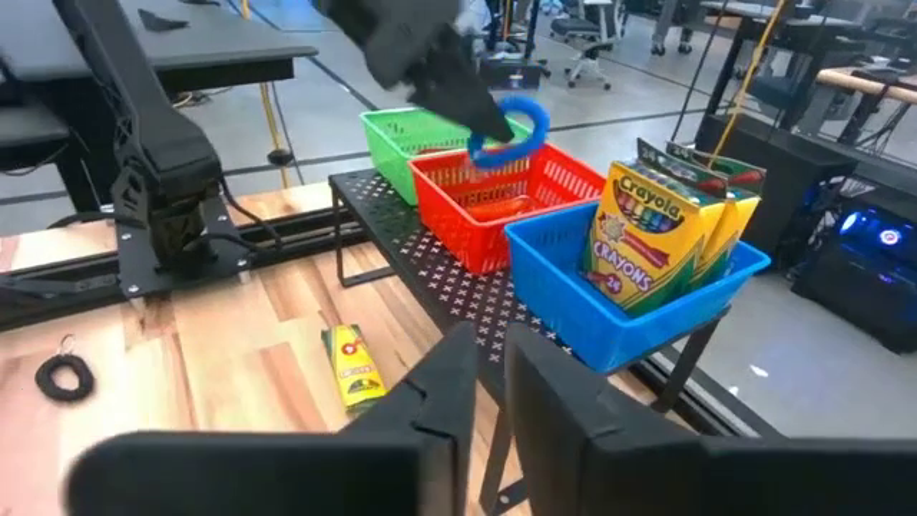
To grasp the yellow crayon box located at x=656, y=217, what opening width is needed in cm?
7.6

What distance separates the blue basket located at x=609, y=337 from the camera in cm?
26.0

